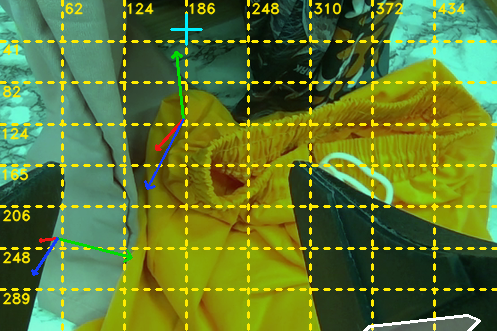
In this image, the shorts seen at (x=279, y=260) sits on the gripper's right.
